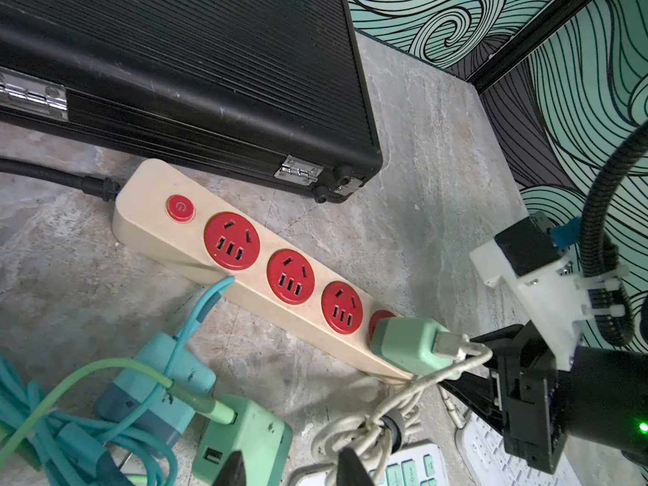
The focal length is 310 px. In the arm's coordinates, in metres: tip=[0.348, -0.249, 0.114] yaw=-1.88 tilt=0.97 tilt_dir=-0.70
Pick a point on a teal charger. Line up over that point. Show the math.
Teal charger: at (174, 413)
Where the gripper would land: (220, 445)
Error right in the image ≈ -0.023 m
Error up in the image ≈ 0.014 m
Image right, in the arm's axes = (cos(yaw), sin(yaw)) = (cos(-1.88), sin(-1.88)) = (-0.304, -0.953)
Image up, in the arm's axes = (-sin(yaw), cos(yaw)) = (0.953, -0.304)
Move = error right × image right + error up × image up = -0.023 × (-0.304, -0.953) + 0.014 × (0.953, -0.304) = (0.020, 0.018) m
Goal = tip + move = (0.348, -0.249) + (0.020, 0.018) = (0.368, -0.231) m
Length of the move = √(0.020² + 0.018²) = 0.027 m
Lined up already (within 0.02 m)? 0.027 ≥ 0.02, so no
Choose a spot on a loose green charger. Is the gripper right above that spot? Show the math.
Loose green charger: at (252, 445)
Where the gripper would land: (220, 445)
Error right in the image ≈ 0.015 m
Error up in the image ≈ -0.001 m
Image right, in the arm's axes = (cos(yaw), sin(yaw)) = (cos(-1.88), sin(-1.88)) = (-0.304, -0.953)
Image up, in the arm's axes = (-sin(yaw), cos(yaw)) = (0.953, -0.304)
Move = error right × image right + error up × image up = 0.015 × (-0.304, -0.953) + (-0.001) × (0.953, -0.304) = (-0.006, -0.014) m
Goal = tip + move = (0.348, -0.249) + (-0.006, -0.014) = (0.342, -0.263) m
Length of the move = √((-0.006)² + (-0.014)²) = 0.015 m
Lined up (within 0.02 m)? 0.015 < 0.02, so yes
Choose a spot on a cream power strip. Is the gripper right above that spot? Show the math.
Cream power strip: at (239, 269)
Where the gripper would land: (220, 445)
Error right in the image ≈ 0.003 m
Error up in the image ≈ 0.091 m
Image right, in the arm's axes = (cos(yaw), sin(yaw)) = (cos(-1.88), sin(-1.88)) = (-0.304, -0.953)
Image up, in the arm's axes = (-sin(yaw), cos(yaw)) = (0.953, -0.304)
Move = error right × image right + error up × image up = 0.003 × (-0.304, -0.953) + 0.091 × (0.953, -0.304) = (0.086, -0.031) m
Goal = tip + move = (0.348, -0.249) + (0.086, -0.031) = (0.434, -0.280) m
Length of the move = √(0.086² + (-0.031)²) = 0.091 m
Lined up (within 0.02 m)? 0.091 ≥ 0.02, so no
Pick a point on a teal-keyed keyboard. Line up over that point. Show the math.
Teal-keyed keyboard: at (410, 484)
Where the gripper would land: (220, 445)
Error right in the image ≈ 0.161 m
Error up in the image ≈ -0.033 m
Image right, in the arm's axes = (cos(yaw), sin(yaw)) = (cos(-1.88), sin(-1.88)) = (-0.304, -0.953)
Image up, in the arm's axes = (-sin(yaw), cos(yaw)) = (0.953, -0.304)
Move = error right × image right + error up × image up = 0.161 × (-0.304, -0.953) + (-0.033) × (0.953, -0.304) = (-0.080, -0.143) m
Goal = tip + move = (0.348, -0.249) + (-0.080, -0.143) = (0.268, -0.392) m
Length of the move = √((-0.080)² + (-0.143)²) = 0.164 m
Lined up already (within 0.02 m)? 0.164 ≥ 0.02, so no
